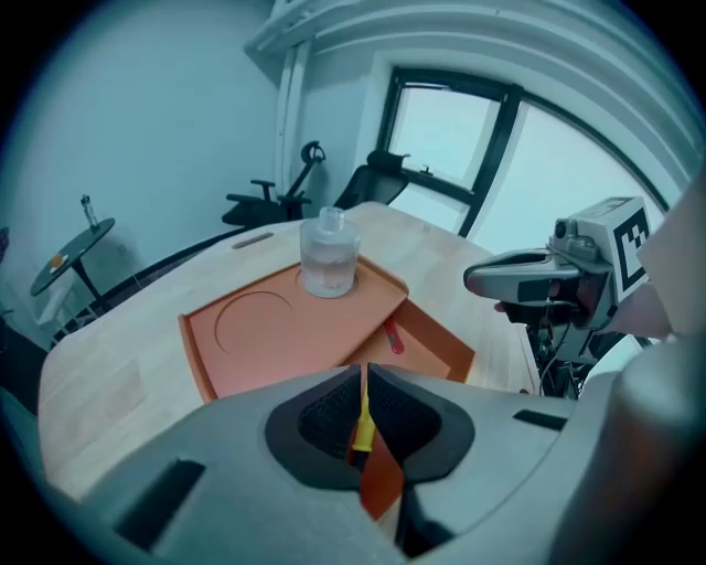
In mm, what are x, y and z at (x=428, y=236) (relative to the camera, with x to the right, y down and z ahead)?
(274, -177, 596)

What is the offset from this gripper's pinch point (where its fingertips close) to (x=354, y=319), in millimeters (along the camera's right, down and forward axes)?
(-10, -14, 67)

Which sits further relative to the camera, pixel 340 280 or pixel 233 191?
pixel 233 191

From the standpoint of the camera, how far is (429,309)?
12.16 inches

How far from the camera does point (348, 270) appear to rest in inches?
6.95

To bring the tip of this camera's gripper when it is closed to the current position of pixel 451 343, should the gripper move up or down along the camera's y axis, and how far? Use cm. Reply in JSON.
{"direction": "down", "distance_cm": 2.8}

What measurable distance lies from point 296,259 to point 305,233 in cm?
21.2

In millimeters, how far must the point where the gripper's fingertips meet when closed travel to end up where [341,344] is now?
47

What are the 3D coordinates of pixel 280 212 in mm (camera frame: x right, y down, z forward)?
(-592, -550, 1179)

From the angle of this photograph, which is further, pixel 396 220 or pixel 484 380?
pixel 396 220

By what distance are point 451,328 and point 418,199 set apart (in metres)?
1.27

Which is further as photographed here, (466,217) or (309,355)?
(466,217)

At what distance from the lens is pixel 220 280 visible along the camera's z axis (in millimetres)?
265

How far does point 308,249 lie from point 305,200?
3.693 ft

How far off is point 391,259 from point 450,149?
47.10 inches

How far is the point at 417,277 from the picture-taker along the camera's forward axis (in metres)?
0.38

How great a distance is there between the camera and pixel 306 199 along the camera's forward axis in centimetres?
109.0

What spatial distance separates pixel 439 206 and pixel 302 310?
137.6cm

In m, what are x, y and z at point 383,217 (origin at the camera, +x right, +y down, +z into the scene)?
(0.109, -0.267, 0.655)

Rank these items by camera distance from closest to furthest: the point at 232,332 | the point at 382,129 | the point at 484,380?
the point at 232,332 → the point at 484,380 → the point at 382,129

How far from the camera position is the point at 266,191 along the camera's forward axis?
1.36m

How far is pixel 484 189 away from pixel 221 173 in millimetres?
2186

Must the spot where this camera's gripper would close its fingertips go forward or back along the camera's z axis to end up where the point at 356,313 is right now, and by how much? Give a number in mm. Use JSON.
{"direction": "forward", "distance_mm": 73}

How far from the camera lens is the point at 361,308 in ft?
0.62

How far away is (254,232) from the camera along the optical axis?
0.42 metres

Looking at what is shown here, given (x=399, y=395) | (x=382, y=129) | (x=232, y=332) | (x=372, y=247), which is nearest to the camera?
(x=399, y=395)

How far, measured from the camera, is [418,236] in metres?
0.57
